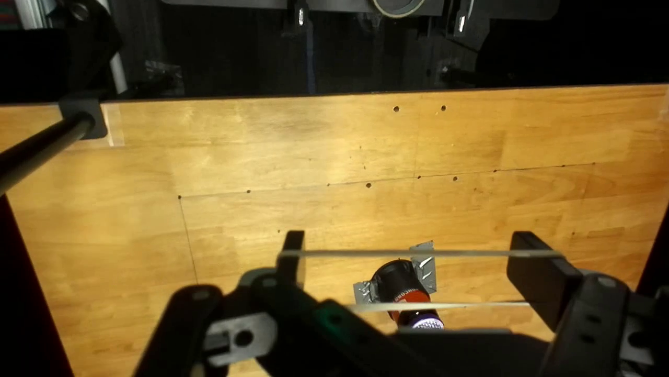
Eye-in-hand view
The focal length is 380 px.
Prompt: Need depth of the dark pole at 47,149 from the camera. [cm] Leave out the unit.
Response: 39.2

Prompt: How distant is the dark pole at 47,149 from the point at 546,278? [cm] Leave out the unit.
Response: 45.5

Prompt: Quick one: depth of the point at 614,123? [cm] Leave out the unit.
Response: 70.5

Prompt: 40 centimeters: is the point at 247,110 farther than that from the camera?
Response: Yes

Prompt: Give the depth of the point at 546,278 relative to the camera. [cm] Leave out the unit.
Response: 13.2

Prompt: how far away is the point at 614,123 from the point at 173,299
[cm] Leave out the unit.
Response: 83.1

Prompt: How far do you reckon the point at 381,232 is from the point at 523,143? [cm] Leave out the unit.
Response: 29.6

